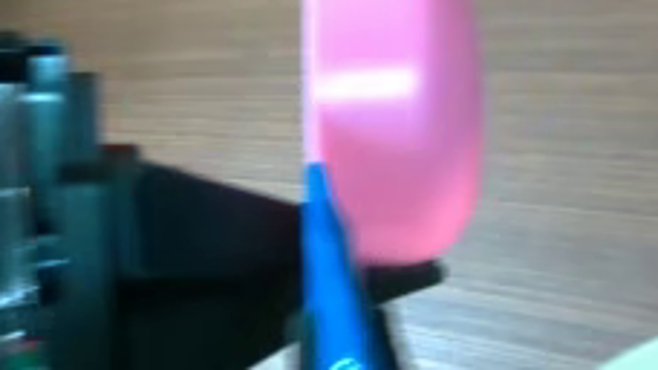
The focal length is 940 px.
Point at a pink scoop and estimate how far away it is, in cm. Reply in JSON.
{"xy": [391, 33], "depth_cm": 18.1}
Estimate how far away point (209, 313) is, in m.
0.18
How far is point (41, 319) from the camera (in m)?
0.17
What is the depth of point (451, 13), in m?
0.19
